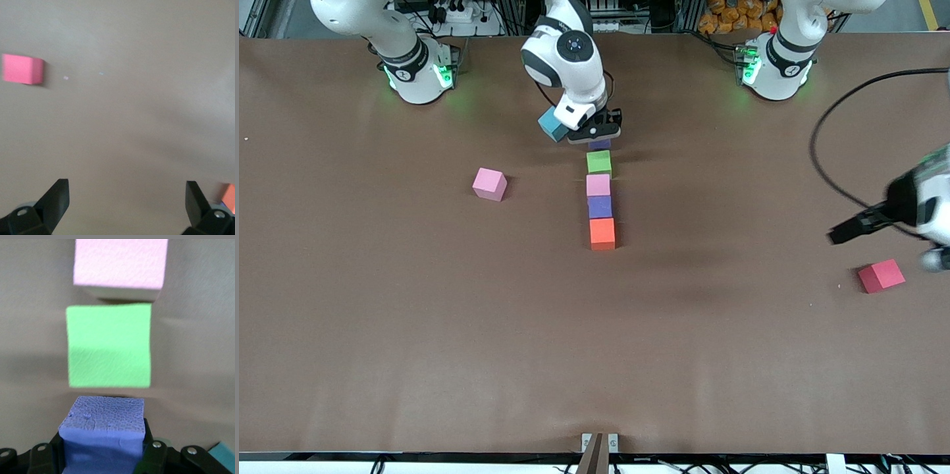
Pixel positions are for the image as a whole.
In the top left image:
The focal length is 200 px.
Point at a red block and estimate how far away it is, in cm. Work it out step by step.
Location: (22, 68)
Endpoints: (20, 83), (24, 56)
Span in pixels = √((24 - 20)² + (83 - 56)²) = 27 px
Real span ≈ 6.1 cm
Distance = focal length × real span / span in pixels = 200 × 6.1 / 27 = 45.2 cm
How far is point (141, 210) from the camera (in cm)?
60.8
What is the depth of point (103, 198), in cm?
59.1
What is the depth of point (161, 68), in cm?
52.1
